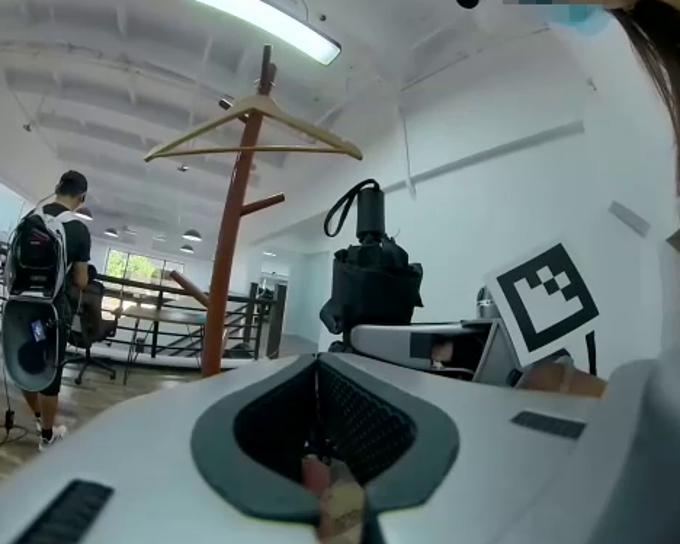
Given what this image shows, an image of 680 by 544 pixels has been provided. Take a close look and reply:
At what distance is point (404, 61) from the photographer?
5.072ft

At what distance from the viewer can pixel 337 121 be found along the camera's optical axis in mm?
2536

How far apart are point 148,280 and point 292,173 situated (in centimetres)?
403.2

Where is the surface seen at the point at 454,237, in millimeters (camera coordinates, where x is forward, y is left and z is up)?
(1383, -758, 214)

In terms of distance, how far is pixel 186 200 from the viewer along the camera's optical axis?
13.251ft

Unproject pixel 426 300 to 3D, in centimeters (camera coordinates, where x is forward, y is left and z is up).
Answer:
(146.8, -58.7, -19.6)

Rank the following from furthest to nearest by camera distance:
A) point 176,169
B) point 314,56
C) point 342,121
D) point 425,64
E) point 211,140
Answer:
point 176,169 > point 211,140 > point 342,121 > point 425,64 > point 314,56

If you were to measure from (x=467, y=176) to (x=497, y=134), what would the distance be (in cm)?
35.3

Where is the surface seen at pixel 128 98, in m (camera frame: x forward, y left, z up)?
(1.677, 2.953, 2.454)

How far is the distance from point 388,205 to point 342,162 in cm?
95.2

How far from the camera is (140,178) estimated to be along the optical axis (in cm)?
316.7

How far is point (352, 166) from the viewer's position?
2196mm

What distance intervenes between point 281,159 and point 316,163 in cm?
115.2

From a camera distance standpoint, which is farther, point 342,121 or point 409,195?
point 342,121

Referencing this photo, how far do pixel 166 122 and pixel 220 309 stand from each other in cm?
378.7

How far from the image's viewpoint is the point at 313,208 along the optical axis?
8.687ft

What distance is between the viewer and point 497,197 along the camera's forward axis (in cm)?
119.2

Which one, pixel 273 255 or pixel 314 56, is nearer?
pixel 314 56

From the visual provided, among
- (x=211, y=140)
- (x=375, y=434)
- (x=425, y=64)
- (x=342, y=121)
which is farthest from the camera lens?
(x=211, y=140)

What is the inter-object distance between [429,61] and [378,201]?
7.863 feet

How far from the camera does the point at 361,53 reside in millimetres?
1500

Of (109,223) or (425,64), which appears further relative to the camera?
(109,223)

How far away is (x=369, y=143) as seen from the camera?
2032 mm
